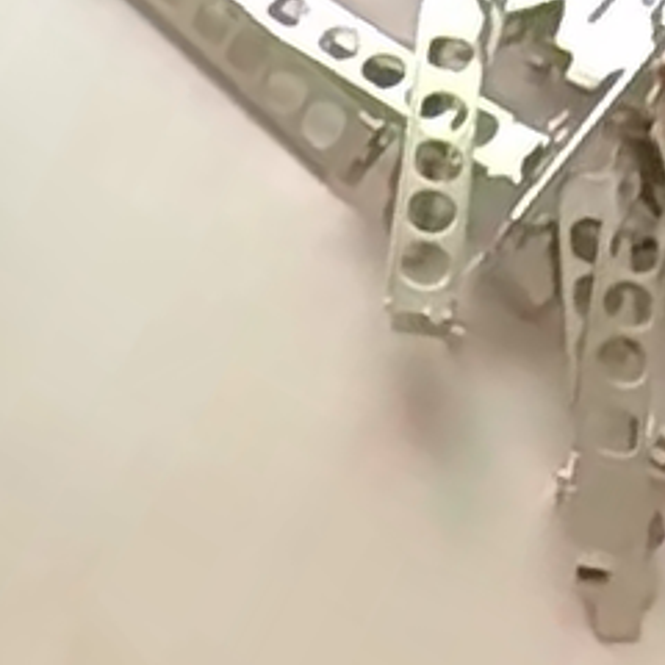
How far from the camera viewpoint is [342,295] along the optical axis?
1.361 ft

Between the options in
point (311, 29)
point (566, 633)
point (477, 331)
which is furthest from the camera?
point (311, 29)

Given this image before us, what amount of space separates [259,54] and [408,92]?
0.046 meters

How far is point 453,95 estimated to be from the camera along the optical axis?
427 millimetres

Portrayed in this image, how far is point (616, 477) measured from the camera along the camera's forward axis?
380 millimetres

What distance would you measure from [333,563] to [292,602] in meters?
0.015

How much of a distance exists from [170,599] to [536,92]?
17.6 centimetres

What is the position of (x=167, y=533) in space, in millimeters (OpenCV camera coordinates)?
(-40, 48, 381)

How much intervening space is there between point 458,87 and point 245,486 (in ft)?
0.402

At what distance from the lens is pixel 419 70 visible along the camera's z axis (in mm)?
432

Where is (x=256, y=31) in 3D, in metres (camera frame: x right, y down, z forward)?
(-0.021, -0.083, 0.446)

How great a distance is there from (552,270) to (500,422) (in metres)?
0.040

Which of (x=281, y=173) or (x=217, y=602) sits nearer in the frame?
(x=217, y=602)

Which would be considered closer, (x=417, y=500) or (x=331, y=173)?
(x=417, y=500)

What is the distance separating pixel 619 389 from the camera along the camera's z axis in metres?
0.386

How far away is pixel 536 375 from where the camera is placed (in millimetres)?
398

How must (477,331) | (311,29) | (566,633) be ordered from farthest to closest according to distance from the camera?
1. (311,29)
2. (477,331)
3. (566,633)

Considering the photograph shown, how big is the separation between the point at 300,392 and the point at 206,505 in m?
0.039

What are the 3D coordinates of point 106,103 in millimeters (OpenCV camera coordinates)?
(-65, -66, 461)

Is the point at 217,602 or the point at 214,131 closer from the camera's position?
the point at 217,602

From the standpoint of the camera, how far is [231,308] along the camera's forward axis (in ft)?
1.377

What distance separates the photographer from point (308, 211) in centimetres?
42.7

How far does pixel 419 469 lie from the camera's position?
391 mm
